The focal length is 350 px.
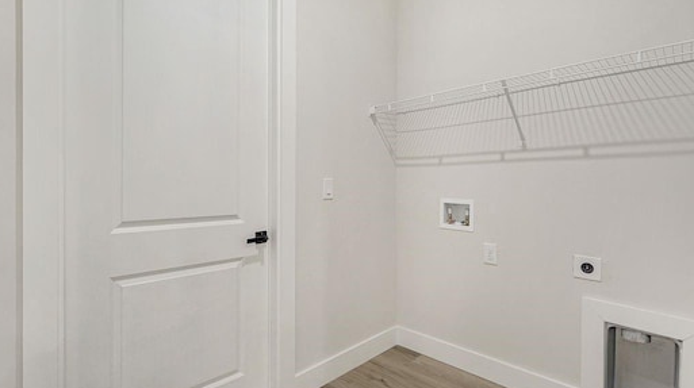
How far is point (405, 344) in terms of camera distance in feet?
8.02

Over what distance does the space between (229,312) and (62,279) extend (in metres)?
0.69

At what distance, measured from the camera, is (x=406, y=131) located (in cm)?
240

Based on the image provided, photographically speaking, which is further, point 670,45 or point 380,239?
point 380,239

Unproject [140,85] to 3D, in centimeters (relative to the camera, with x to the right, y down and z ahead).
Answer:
(-81, -42, 130)

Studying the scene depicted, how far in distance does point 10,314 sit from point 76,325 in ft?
0.63

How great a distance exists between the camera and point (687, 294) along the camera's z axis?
1509 mm

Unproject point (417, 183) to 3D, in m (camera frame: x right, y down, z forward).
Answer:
(0.47, -0.07, 2.36)

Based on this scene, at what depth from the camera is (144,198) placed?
4.35ft

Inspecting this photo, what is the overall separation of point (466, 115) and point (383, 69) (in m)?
0.64

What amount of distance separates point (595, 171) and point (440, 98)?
921mm

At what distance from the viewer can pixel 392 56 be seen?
7.95ft

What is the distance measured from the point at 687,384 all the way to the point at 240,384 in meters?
1.91

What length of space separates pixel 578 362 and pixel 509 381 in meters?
0.38

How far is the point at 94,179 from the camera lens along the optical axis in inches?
47.3

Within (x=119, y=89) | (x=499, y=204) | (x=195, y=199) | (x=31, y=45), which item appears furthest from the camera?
(x=499, y=204)

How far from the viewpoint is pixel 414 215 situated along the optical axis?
239cm

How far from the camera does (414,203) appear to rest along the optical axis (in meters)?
2.39

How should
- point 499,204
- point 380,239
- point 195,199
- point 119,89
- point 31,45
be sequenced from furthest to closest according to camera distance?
point 380,239, point 499,204, point 195,199, point 119,89, point 31,45

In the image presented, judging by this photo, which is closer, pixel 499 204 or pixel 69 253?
pixel 69 253

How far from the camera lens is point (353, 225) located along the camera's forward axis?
2.17 m

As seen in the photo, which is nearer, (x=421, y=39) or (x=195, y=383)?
(x=195, y=383)

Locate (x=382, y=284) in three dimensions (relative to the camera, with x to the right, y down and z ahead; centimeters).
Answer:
(23, 62, 239)
